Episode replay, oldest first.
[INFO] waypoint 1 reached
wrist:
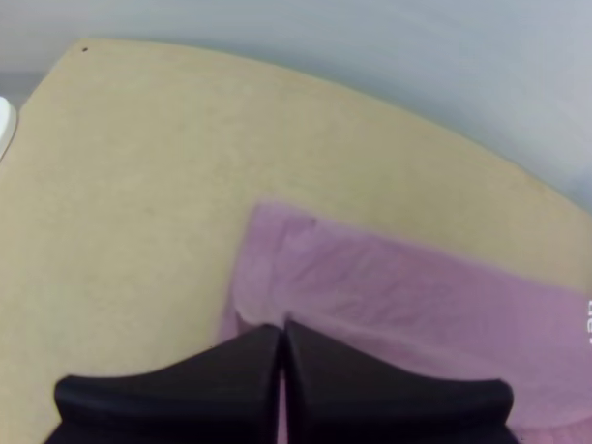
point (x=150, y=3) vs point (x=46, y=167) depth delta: 4.8 cm
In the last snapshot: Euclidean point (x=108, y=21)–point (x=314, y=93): 24.6 cm
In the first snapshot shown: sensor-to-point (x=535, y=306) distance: 27.9 cm
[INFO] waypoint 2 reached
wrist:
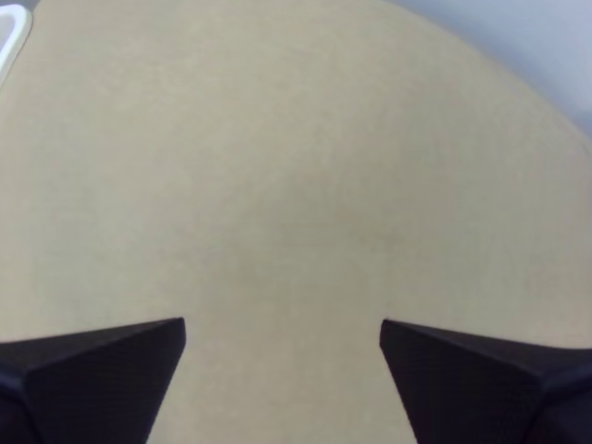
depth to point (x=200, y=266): 25.2 cm
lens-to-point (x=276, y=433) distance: 24.5 cm
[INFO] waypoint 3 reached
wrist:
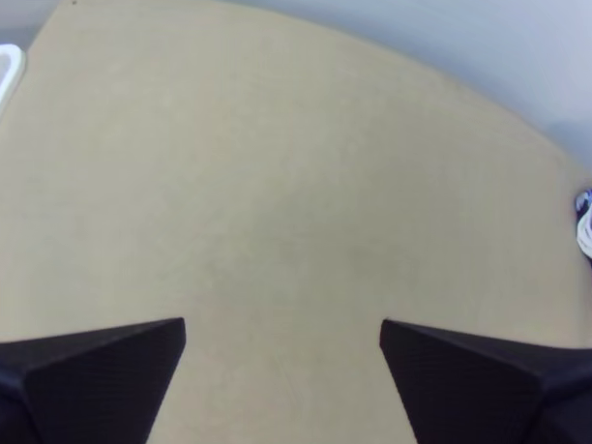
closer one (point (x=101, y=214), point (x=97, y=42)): Point (x=101, y=214)
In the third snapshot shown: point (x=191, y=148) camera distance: 30.7 cm
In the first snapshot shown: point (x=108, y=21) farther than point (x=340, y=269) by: 3.6 cm
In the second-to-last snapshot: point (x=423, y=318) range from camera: 29.9 cm
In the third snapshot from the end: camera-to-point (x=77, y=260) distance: 19.7 cm
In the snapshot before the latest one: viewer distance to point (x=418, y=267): 30.4 cm
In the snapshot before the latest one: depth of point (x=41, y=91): 23.1 cm
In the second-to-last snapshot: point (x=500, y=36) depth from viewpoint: 38.5 cm
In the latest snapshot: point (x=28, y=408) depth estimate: 3.3 cm
